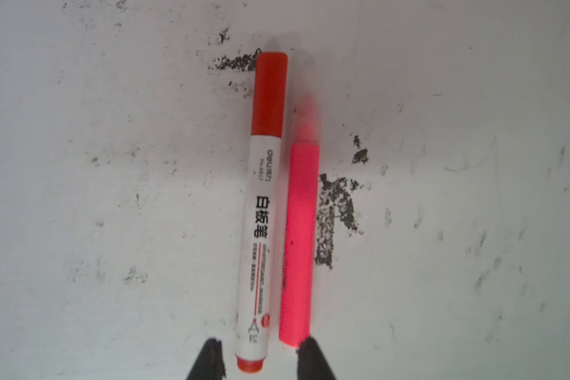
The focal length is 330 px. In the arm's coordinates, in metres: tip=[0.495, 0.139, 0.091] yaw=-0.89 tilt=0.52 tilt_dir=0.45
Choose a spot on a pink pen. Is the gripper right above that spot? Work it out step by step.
Pink pen: at (299, 243)
Going straight down, the gripper lands at: (239, 280)
Offset right in the picture ~ 0.029 m
Offset up in the picture ~ 0.017 m
Picture right, in the arm's axes = (cos(yaw), sin(yaw)) = (cos(-0.89), sin(-0.89)) = (0.629, -0.777)
Picture up, in the arm's axes = (-sin(yaw), cos(yaw)) = (0.777, 0.629)
Move = offset right * picture right + offset up * picture up = 0.029 * (0.629, -0.777) + 0.017 * (0.777, 0.629) = (0.031, -0.012) m
New position = tip + move = (0.495, 0.139) + (0.031, -0.012) = (0.526, 0.127) m
Distance to move = sqrt(0.031**2 + (-0.012)**2) = 0.033 m
Lined up (within 0.02 m)? 0.033 >= 0.02, so no
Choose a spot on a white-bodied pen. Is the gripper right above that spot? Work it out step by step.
White-bodied pen: at (257, 243)
Going straight down, the gripper lands at: (239, 280)
Offset right in the picture ~ 0.009 m
Offset up in the picture ~ 0.017 m
Picture right, in the arm's axes = (cos(yaw), sin(yaw)) = (cos(-0.89), sin(-0.89)) = (0.629, -0.777)
Picture up, in the arm's axes = (-sin(yaw), cos(yaw)) = (0.777, 0.629)
Move = offset right * picture right + offset up * picture up = 0.009 * (0.629, -0.777) + 0.017 * (0.777, 0.629) = (0.019, 0.004) m
New position = tip + move = (0.495, 0.139) + (0.019, 0.004) = (0.514, 0.143) m
Distance to move = sqrt(0.019**2 + 0.004**2) = 0.019 m
Lined up (within 0.02 m)? 0.019 < 0.02, so yes
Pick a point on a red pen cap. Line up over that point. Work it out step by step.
Red pen cap: at (270, 92)
Going straight down, the gripper lands at: (239, 280)
Offset right in the picture ~ 0.014 m
Offset up in the picture ~ 0.086 m
Picture right, in the arm's axes = (cos(yaw), sin(yaw)) = (cos(-0.89), sin(-0.89)) = (0.629, -0.777)
Picture up, in the arm's axes = (-sin(yaw), cos(yaw)) = (0.777, 0.629)
Move = offset right * picture right + offset up * picture up = 0.014 * (0.629, -0.777) + 0.086 * (0.777, 0.629) = (0.076, 0.043) m
New position = tip + move = (0.495, 0.139) + (0.076, 0.043) = (0.571, 0.182) m
Distance to move = sqrt(0.076**2 + 0.043**2) = 0.087 m
Lined up before moving (within 0.02 m)? 0.087 >= 0.02, so no
